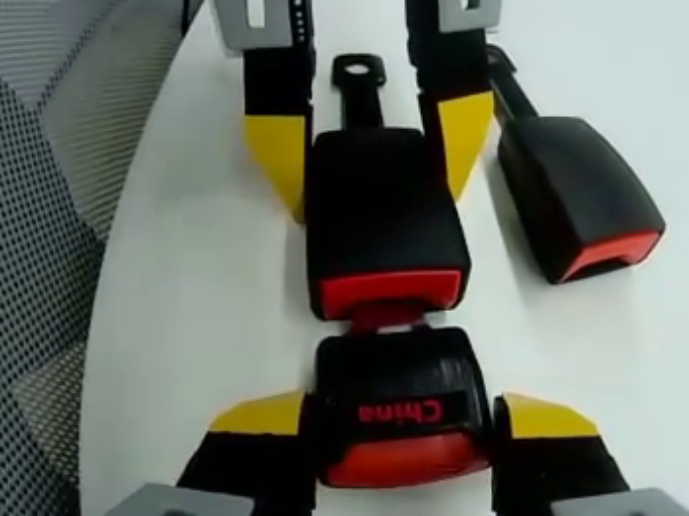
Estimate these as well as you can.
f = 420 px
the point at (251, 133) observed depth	0.138 m.
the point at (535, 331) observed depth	0.148 m.
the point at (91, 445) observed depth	0.126 m.
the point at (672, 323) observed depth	0.145 m.
